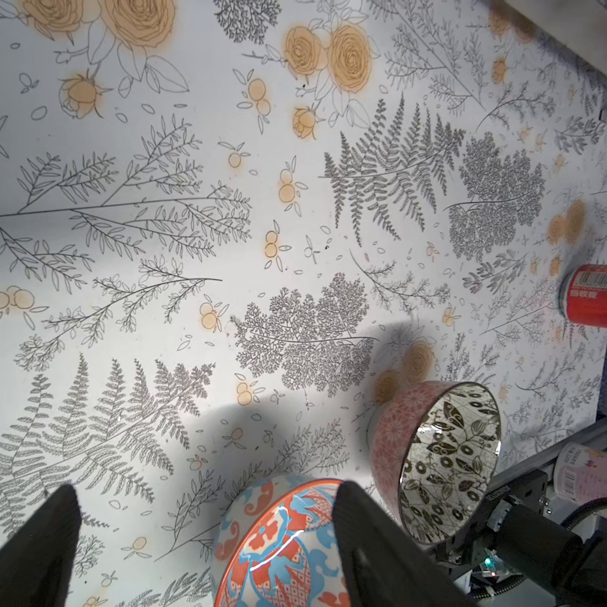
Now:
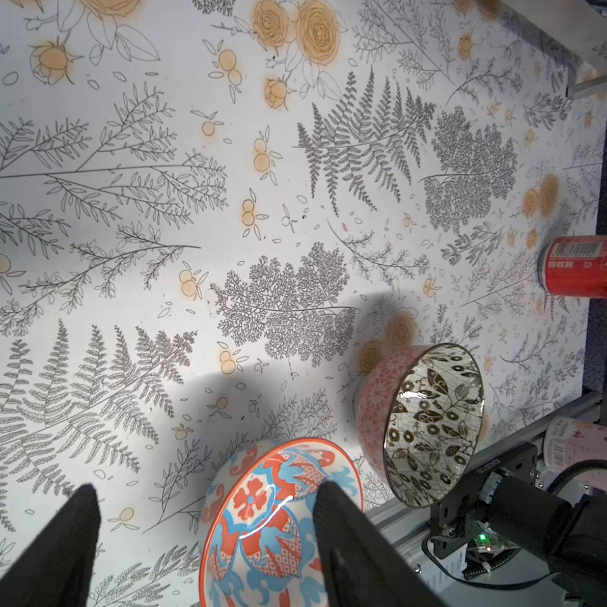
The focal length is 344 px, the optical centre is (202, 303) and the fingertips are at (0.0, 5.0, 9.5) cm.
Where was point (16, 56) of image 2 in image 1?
[45, 90]
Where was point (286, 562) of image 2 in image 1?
[295, 593]
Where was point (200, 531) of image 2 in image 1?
[210, 559]
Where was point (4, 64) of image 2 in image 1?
[33, 99]
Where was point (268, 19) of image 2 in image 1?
[299, 47]
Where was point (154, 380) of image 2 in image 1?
[171, 412]
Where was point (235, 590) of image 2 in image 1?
out of view
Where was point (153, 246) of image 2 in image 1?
[175, 279]
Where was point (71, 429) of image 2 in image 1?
[88, 461]
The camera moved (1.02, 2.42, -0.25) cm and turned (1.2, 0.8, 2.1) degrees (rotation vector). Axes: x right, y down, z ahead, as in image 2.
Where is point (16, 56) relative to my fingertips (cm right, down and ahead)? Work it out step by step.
Match in image 1: (45, 90)
Lens distortion: small
With the camera's turn undone = (45, 90) rotated by (-1.2, -0.8, -2.1) degrees = (34, 104)
Disparity in y = 104 − 56 = 48 px
Pixels from centre = 104 − 303 = -199 px
Depth = (focal length × move down − pixels from centre × move ahead) ÷ disparity = (344 × 2.42 − (-199) × (-0.25)) ÷ 48 = (832.48 − 49.75) ÷ 48 = 782.73 ÷ 48 = 16.3 cm
Right of the camera ≈ -8.9 cm
Down from the camera ≈ -11.0 cm
From the fingertips = (right, down, depth) − fingertips = (-8.9, -11.0, 16.3) − (0.0, 5.0, 9.5) = (-8.9, -16.0, 6.8) cm
Between the fingers? no
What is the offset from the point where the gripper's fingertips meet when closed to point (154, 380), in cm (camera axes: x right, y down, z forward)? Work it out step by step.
Match in image 1: (171, 412)
Lens distortion: small
With the camera's turn undone = (171, 412) rotated by (-1.2, -0.8, -2.1) degrees = (170, 421)
Disparity in y = 421 − 380 = 41 px
Pixels from centre = 421 − 303 = 118 px
Depth = (focal length × move down − pixels from centre × move ahead) ÷ disparity = (344 × 2.42 − 118 × (-0.25)) ÷ 41 = (832.48 − (-29.5)) ÷ 41 = 861.98 ÷ 41 = 21.0 cm
Right of the camera ≈ -2.9 cm
Down from the camera ≈ 4.4 cm
From the fingertips = (right, down, depth) − fingertips = (-2.9, 4.4, 21.0) − (0.0, 5.0, 9.5) = (-2.9, -0.6, 11.5) cm
Between the fingers? no
